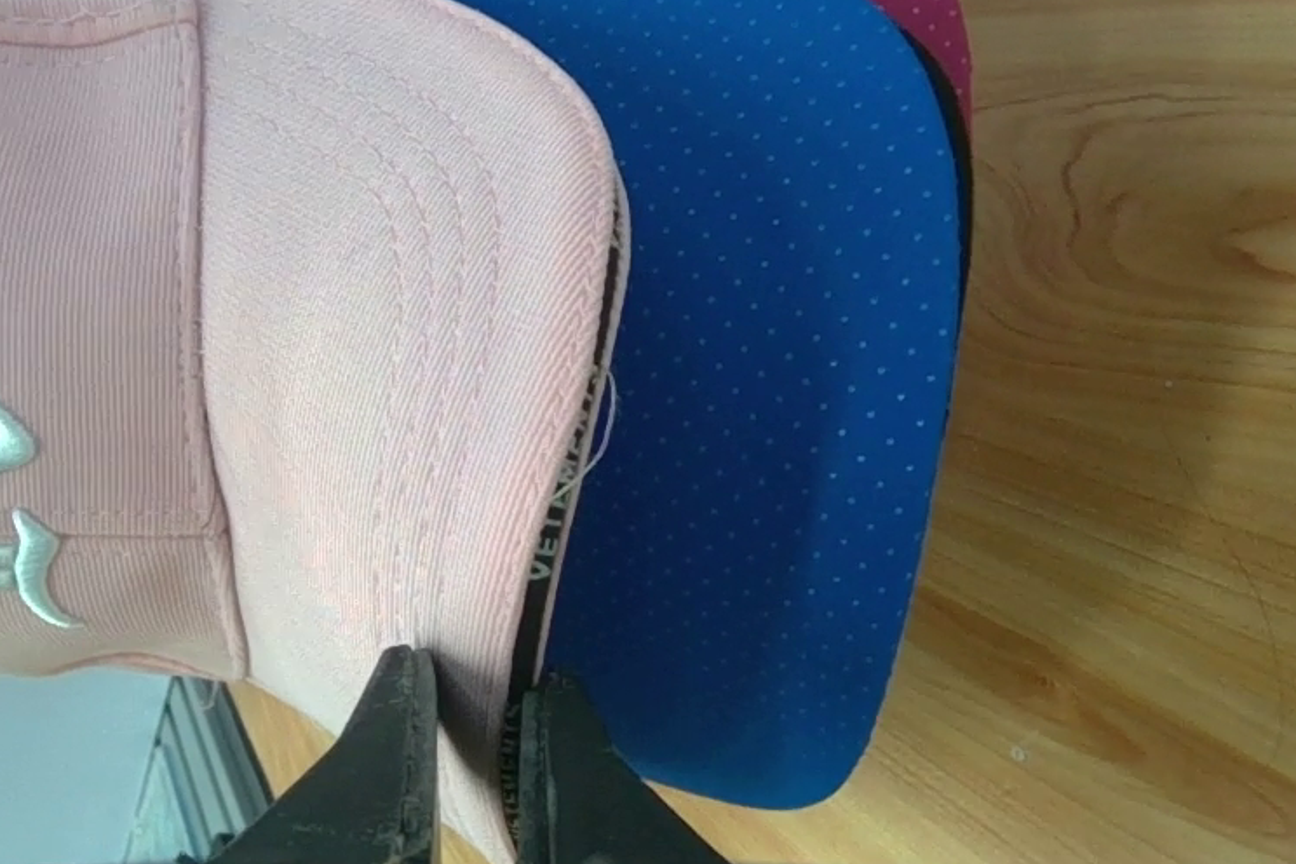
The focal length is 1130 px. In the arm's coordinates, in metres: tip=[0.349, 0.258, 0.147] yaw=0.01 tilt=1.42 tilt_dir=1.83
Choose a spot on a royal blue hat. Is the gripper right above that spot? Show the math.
Royal blue hat: at (758, 380)
Spot straight below the gripper: (1103, 786)
Error right in the image ~ 0.039 m, after correcting for the viewing angle (in raw pixels, the point is left of the landing spot)
Error up in the image ~ 0.031 m
Image right, in the arm's axes = (cos(yaw), sin(yaw)) = (cos(0.01), sin(0.01)) = (1.000, 0.010)
Image up, in the arm's axes = (-sin(yaw), cos(yaw)) = (-0.010, 1.000)
Move = error right * image right + error up * image up = 0.039 * (1.000, 0.010) + 0.031 * (-0.010, 1.000) = (0.039, 0.031) m
New position = tip + move = (0.349, 0.258) + (0.039, 0.031) = (0.388, 0.289) m
Length of the move = sqrt(0.039**2 + 0.031**2) = 0.050 m
Lined up (within 0.02 m)? 0.050 >= 0.02, so no
